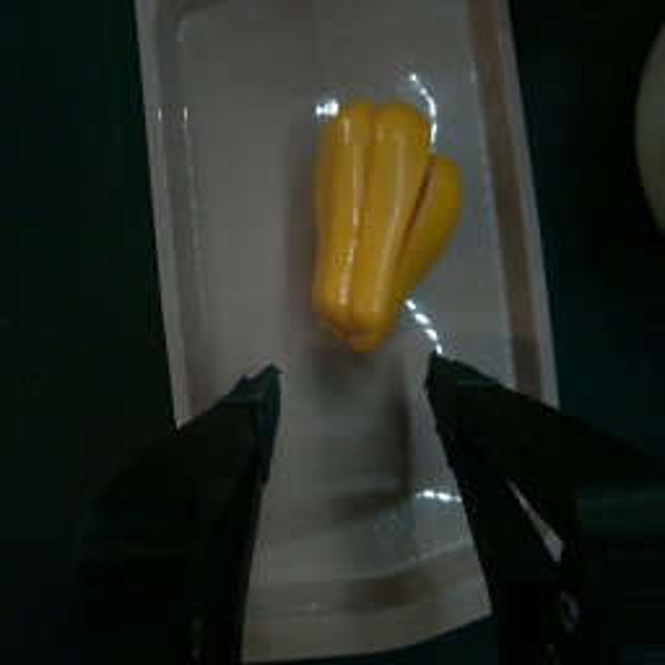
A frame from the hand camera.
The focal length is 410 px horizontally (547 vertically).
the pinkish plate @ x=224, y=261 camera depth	6.6 inches
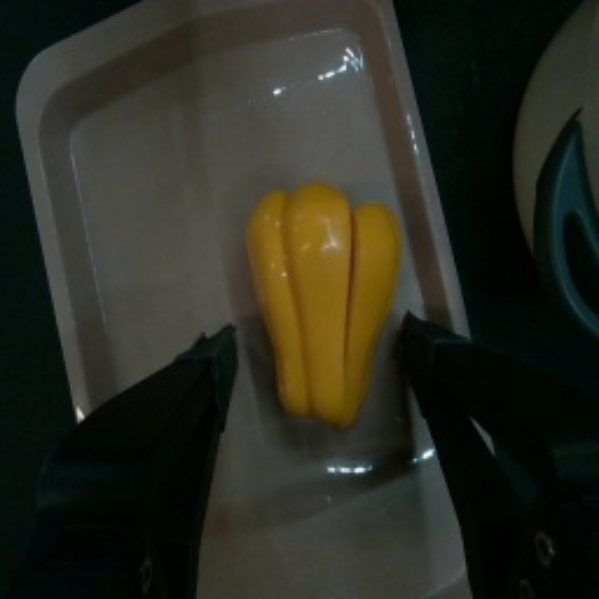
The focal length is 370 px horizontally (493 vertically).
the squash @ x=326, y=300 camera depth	4.9 inches
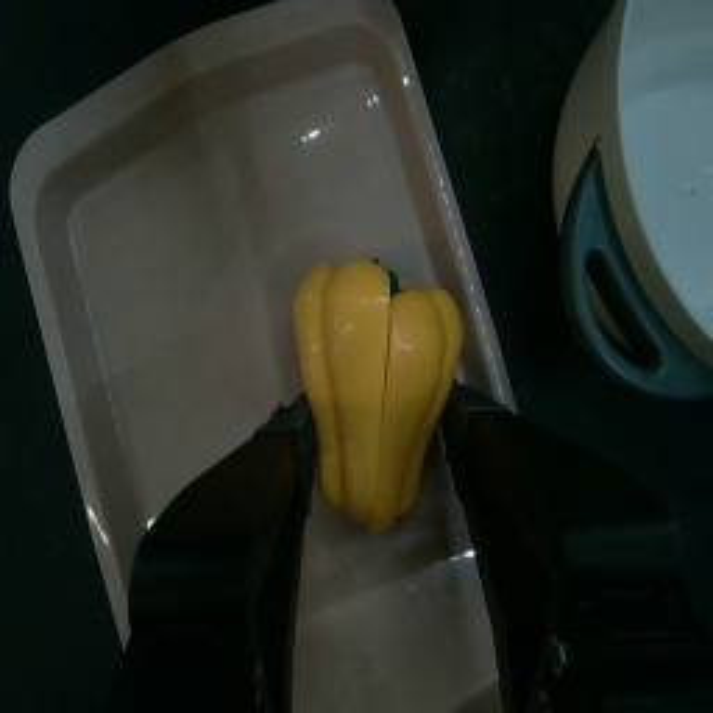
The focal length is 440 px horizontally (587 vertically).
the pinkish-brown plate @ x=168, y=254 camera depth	6.4 inches
